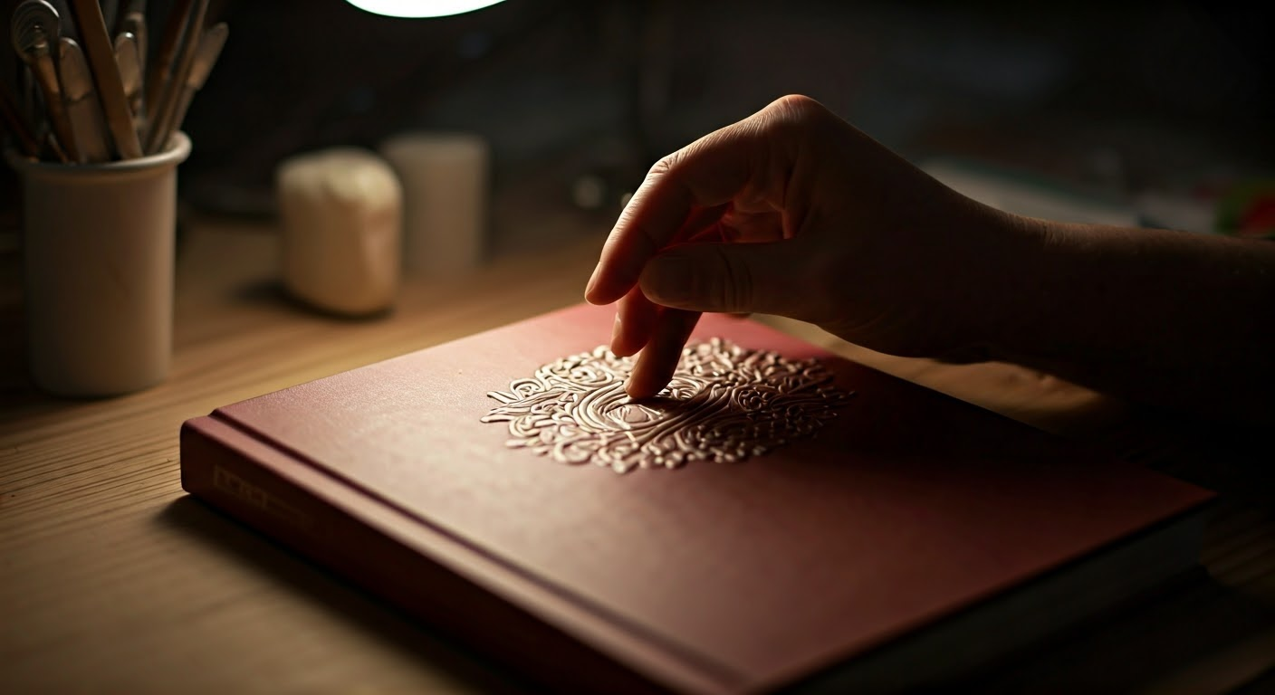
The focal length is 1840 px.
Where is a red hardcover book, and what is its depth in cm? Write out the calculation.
Pixel: (694, 542)
Edges: (181, 458), (1191, 557)
Span in pixels = √((1191 − 181)² + (557 − 458)²) = 1015 px
Physical span ≈ 30.0 cm
Distance from the camera = focal length × physical span / span in pixels = 1840 × 30.0 / 1015 = 54.4 cm
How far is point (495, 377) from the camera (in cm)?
61.8
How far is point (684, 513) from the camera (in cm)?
53.8
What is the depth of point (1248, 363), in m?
0.64
